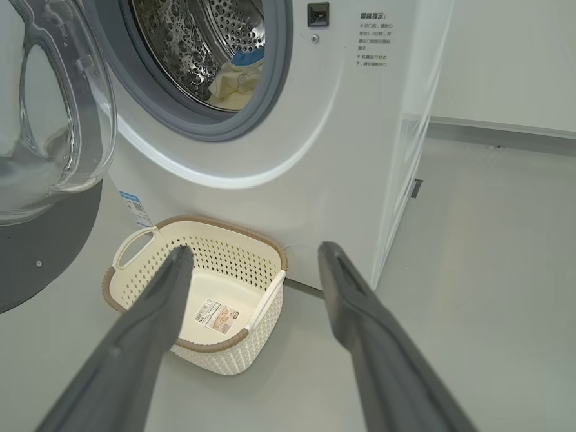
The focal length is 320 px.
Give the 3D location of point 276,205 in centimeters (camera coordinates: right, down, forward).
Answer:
(-1.9, -1.7, 50.8)

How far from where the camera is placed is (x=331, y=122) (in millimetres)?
371

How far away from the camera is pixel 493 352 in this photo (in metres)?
0.536

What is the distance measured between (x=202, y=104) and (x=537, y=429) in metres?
0.709

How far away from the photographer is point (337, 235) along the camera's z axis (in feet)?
1.610

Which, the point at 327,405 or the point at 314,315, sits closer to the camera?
the point at 327,405

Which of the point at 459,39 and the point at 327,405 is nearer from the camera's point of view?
the point at 327,405

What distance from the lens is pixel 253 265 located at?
2.021ft

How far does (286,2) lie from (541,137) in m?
1.014

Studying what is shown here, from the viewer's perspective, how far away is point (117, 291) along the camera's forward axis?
529 millimetres

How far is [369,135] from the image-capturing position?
36.2 centimetres

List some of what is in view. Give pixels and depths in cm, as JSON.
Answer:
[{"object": "white wall", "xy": [553, 51], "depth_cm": 76.7}, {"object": "steel drum", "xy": [206, 25], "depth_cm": 63.2}, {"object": "cream basket", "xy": [232, 284], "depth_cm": 65.8}]

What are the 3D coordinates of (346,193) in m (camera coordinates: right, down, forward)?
(0.076, -0.029, 0.431)

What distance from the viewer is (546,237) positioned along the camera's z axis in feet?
2.323

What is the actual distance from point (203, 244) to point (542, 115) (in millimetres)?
908

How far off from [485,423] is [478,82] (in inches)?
30.66

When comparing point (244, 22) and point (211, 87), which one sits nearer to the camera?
point (211, 87)

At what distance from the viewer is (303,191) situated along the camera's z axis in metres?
0.463
